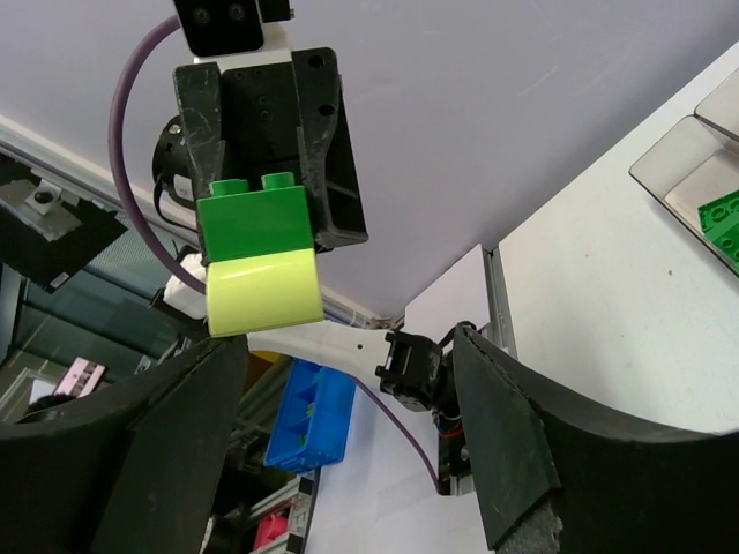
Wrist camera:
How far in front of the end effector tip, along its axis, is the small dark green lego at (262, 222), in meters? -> 0.019 meters
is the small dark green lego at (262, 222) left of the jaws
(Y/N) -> Y
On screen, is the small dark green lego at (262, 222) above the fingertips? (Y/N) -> Y
